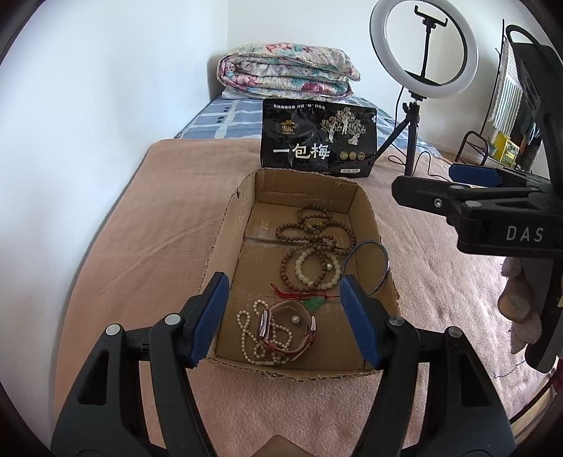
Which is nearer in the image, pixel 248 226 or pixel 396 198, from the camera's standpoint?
pixel 396 198

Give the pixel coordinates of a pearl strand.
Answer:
[242, 344]

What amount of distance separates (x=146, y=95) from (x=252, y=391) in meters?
0.606

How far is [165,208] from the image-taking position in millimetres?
323

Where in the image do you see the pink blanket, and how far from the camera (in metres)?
(148, 246), 0.264 metres

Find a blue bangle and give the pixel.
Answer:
[368, 267]

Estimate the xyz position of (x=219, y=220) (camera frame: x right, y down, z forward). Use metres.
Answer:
(-0.095, -0.002, 0.314)

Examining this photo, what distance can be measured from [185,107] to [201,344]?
813 millimetres

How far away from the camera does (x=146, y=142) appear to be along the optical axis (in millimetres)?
436

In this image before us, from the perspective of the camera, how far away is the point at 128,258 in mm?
245

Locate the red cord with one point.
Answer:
[299, 295]

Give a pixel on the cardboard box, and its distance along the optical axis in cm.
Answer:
(243, 225), 29.0 cm

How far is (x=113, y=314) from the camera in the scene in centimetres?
18.5

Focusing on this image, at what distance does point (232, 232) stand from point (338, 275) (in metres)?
0.137

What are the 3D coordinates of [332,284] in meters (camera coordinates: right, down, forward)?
(0.059, 0.074, 0.245)

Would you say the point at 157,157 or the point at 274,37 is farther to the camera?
the point at 274,37

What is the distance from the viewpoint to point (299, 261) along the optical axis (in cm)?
26.7

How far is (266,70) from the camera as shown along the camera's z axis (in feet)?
2.884

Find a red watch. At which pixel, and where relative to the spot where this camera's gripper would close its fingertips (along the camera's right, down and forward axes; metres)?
[289,330], offset (0.007, 0.075, 0.069)

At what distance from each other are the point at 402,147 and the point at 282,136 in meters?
0.517

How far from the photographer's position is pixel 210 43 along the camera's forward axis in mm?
764

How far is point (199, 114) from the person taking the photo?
0.783m

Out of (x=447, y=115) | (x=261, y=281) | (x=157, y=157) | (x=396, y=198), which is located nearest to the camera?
(x=396, y=198)
